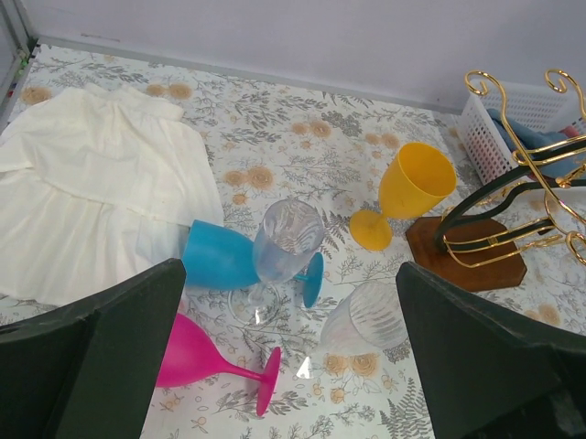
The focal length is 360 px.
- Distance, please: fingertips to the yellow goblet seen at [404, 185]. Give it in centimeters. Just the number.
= 31.9
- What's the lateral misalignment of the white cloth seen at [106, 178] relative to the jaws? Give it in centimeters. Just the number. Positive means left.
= 23.2
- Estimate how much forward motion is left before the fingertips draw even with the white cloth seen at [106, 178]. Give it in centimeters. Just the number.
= 24.8
